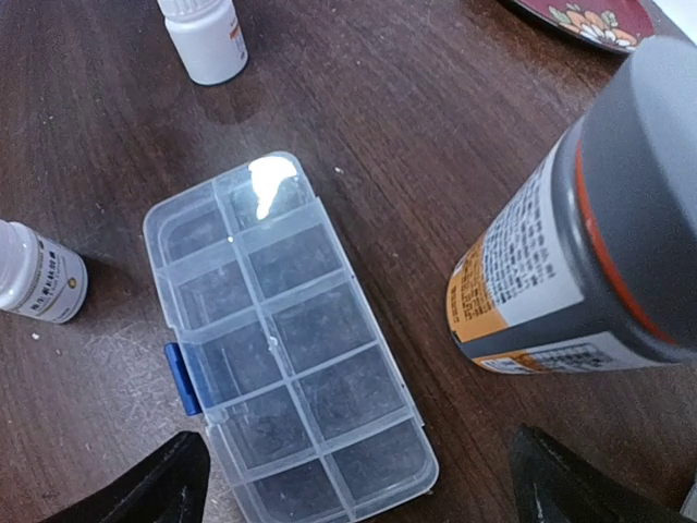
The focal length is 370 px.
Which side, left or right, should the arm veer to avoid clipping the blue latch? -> Right
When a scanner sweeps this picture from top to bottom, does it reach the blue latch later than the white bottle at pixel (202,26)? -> Yes
